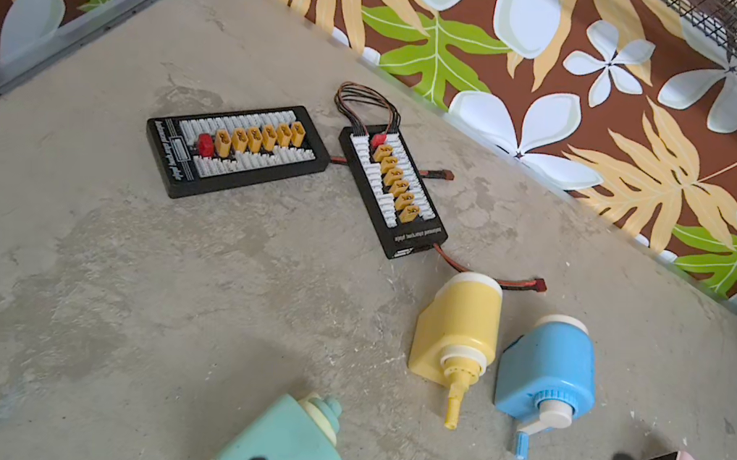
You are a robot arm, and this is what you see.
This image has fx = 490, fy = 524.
(1) With the spot at pixel x=222, y=137 as zero, what's the depth of the spot at pixel x=308, y=11?
Solution: 19.1 cm
(2) Relative to the camera, is the spot at pixel x=428, y=207 farther off than the teal sharpener near x=283, y=459? Write 1 for yes and 0 for no.
Solution: 1
(3) Measure how far the teal sharpener near x=283, y=459 and the spot at pixel x=222, y=137 are from each other.
Solution: 26.8 cm
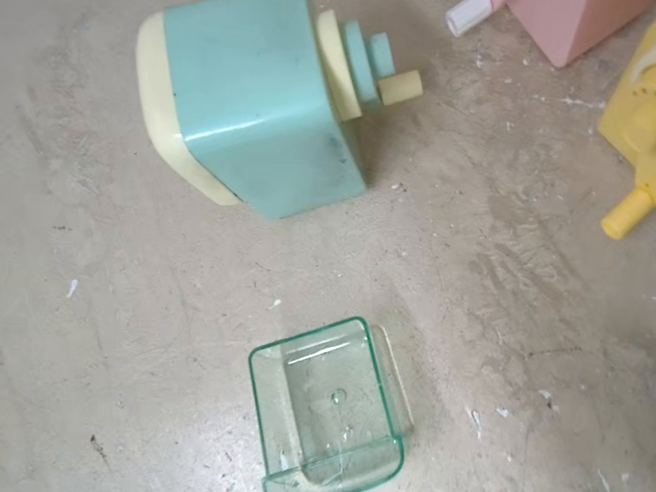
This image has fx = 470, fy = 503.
(4) With the spot at pixel x=597, y=307 as zero, what's the depth of the spot at pixel x=192, y=446?
Solution: 3.5 cm
(5) Relative to the camera, is the spot at pixel x=200, y=229 farther off than the green tray near x=325, y=415? Write 1 for yes and 0 for no.
Solution: 1
(6) Measure how far the spot at pixel x=200, y=229 and the spot at pixel x=446, y=128 are from each other.
Solution: 13.0 cm
